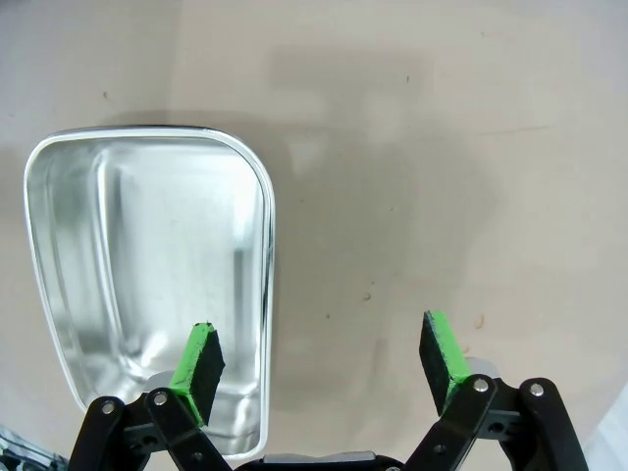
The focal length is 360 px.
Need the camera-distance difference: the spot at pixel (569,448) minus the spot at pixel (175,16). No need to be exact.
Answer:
Roughly -0.09 metres.
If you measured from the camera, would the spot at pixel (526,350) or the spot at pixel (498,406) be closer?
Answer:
The spot at pixel (498,406).
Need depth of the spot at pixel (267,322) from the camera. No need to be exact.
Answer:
Roughly 0.21 metres.
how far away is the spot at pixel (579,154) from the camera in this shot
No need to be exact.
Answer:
Roughly 0.17 metres.
